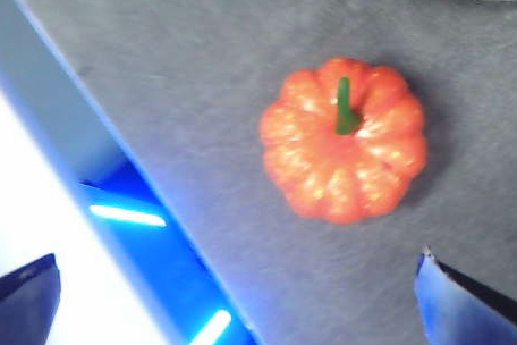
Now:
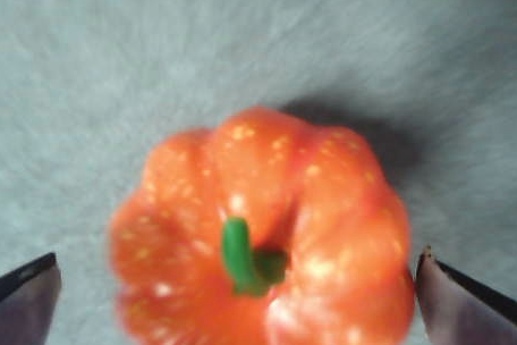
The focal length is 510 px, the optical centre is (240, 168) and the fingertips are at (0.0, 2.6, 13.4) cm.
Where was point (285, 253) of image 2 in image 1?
[360, 114]
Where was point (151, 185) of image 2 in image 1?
[287, 91]
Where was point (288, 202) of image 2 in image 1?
[362, 91]
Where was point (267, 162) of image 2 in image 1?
[351, 72]
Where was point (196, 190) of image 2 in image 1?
[311, 88]
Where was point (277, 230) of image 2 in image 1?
[356, 102]
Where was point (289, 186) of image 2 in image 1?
[362, 84]
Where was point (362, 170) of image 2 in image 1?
[394, 81]
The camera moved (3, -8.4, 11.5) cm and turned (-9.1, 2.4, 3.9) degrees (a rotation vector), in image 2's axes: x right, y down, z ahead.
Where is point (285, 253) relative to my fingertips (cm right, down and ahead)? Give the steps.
Match in image 1: (360, 114)
Lens distortion: small
Corrected for the turn = (360, 114) rotated by (9.1, -2.4, -3.9) degrees = (334, 23)
Parallax in y = 23 − 253 = -230 px
Pixels from centre = 23 − 168 = -145 px
Depth = (focal length × move down − pixels from centre × move ahead) ÷ parallax = (510 × (-8.4) − (-145) × 11.5) ÷ (-230) = (-4284 − (-1667.5)) ÷ (-230) = -2616.5 ÷ (-230) = 11.4 cm
Right of the camera = (x − centre x) × depth ÷ focal length = (285 − 240) × 11.4 ÷ 510 = 1.0 cm
Down from the camera = (y − centre y) × depth ÷ focal length = (253 − 168) × 11.4 ÷ 510 = 1.9 cm
From the fingertips = (right, down, depth) − fingertips = (1.0, 1.9, 11.4) − (0.0, 2.6, 13.4) = (1.0, -0.7, -2.0) cm
Is that point where the fingertips would close? maybe
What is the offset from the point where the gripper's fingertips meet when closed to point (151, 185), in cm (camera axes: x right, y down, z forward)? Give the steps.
Match in image 1: (287, 91)
Lens distortion: small
Corrected for the turn = (287, 91) rotated by (9.1, -2.4, -3.9) degrees = (259, 3)
Parallax in y = 3 − 185 = -182 px
Pixels from centre = 3 − 168 = -165 px
Depth = (focal length × move down − pixels from centre × move ahead) ÷ parallax = (510 × (-8.4) − (-165) × 11.5) ÷ (-182) = (-4284 − (-1897.5)) ÷ (-182) = -2386.5 ÷ (-182) = 13.1 cm
Right of the camera = (x − centre x) × depth ÷ focal length = (151 − 240) × 13.1 ÷ 510 = -2.3 cm
Down from the camera = (y − centre y) × depth ÷ focal length = (185 − 168) × 13.1 ÷ 510 = 0.4 cm
From the fingertips = (right, down, depth) − fingertips = (-2.3, 0.4, 13.1) − (0.0, 2.6, 13.4) = (-2.3, -2.2, -0.3) cm
Is that point where the fingertips would close? no
